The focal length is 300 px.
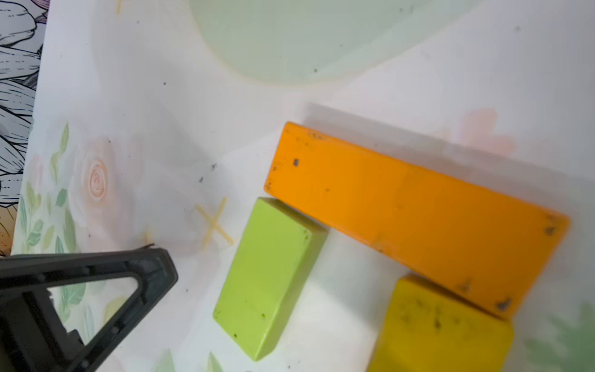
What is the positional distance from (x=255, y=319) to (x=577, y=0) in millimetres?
134

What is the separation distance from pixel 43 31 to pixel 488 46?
433 millimetres

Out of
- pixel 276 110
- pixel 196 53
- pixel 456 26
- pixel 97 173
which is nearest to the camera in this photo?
pixel 456 26

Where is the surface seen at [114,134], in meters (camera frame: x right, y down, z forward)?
(-0.137, -0.036, 0.210)

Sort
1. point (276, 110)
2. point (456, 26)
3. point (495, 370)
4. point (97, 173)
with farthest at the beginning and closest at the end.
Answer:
point (97, 173) → point (276, 110) → point (456, 26) → point (495, 370)

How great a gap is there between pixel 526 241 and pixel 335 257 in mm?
58

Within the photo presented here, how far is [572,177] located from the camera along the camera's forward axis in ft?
0.317

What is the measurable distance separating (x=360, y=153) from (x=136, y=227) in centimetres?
15.9

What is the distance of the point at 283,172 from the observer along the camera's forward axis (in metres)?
0.122

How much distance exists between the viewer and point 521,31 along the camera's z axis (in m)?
0.103

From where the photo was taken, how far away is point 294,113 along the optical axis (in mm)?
137

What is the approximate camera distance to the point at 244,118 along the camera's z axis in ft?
0.494

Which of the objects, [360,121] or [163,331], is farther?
[163,331]

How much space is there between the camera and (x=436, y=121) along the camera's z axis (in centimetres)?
11.2

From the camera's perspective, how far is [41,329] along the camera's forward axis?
114 millimetres

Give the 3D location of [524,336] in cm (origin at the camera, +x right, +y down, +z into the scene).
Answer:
(6.3, 4.0, 9.9)

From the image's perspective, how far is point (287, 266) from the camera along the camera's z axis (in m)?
0.118

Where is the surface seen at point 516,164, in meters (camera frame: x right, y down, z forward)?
(0.061, -0.005, 0.102)

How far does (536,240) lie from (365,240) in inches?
1.61

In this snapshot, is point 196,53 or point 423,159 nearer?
point 423,159

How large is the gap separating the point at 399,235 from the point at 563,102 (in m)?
0.052

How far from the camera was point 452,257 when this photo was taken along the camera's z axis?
0.095 metres

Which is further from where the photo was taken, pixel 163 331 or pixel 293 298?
pixel 163 331
